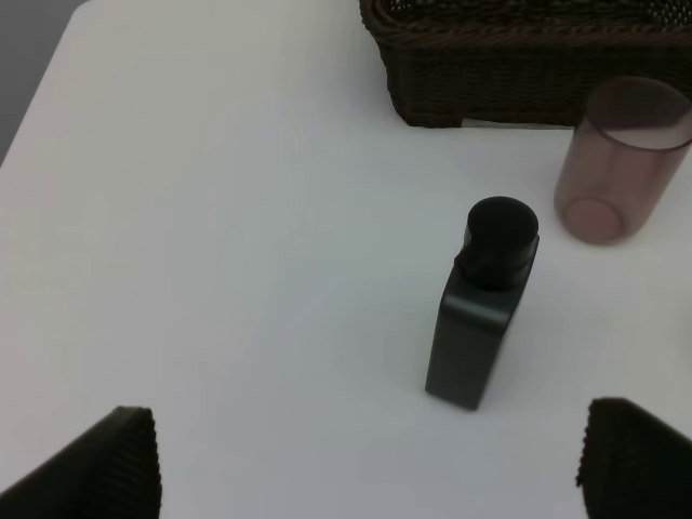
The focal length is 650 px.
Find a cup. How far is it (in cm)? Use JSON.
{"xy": [622, 163], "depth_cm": 37.9}
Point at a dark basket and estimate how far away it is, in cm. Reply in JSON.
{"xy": [519, 65], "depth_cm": 45.1}
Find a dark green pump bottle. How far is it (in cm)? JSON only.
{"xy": [481, 323], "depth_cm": 29.9}
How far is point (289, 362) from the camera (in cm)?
39.8
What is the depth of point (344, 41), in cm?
57.1
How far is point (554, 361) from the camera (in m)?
0.40
